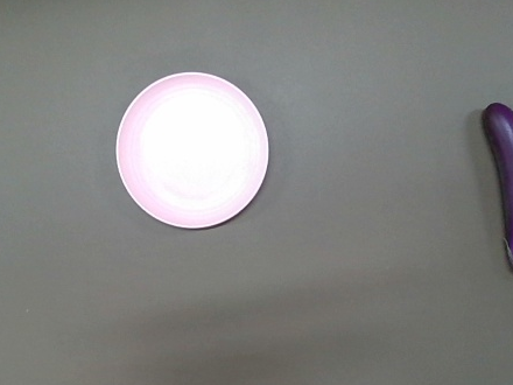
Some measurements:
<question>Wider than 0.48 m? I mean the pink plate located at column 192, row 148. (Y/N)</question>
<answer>N</answer>
